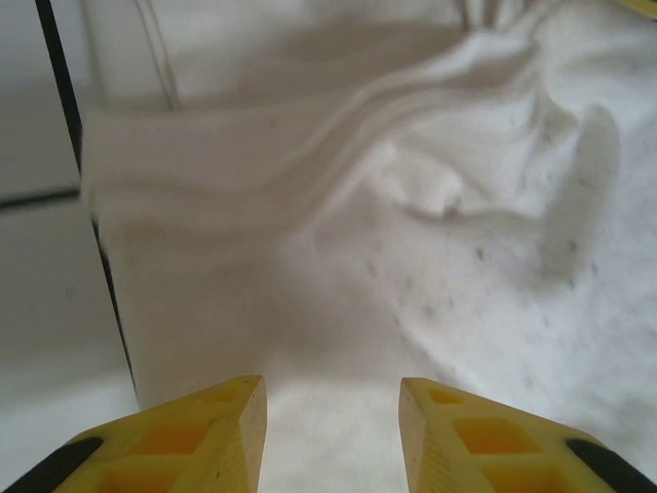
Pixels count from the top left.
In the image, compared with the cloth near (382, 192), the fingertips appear lower.
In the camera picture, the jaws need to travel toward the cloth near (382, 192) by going up.
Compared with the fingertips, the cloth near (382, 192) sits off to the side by 1.9 cm right.
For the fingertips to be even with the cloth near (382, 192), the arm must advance 7.6 cm.
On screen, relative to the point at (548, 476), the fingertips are higher.
